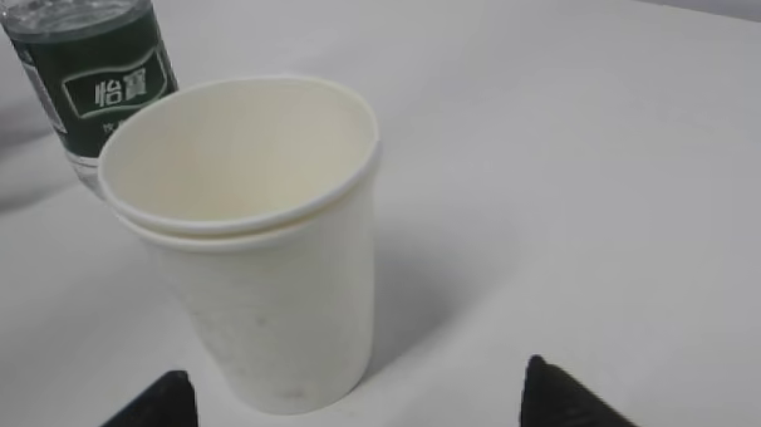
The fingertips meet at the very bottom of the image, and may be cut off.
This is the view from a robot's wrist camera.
What distance along the pointing axis separates the jaws from the cup located at [352, 379]? A rough figure will do.
7 centimetres forward.
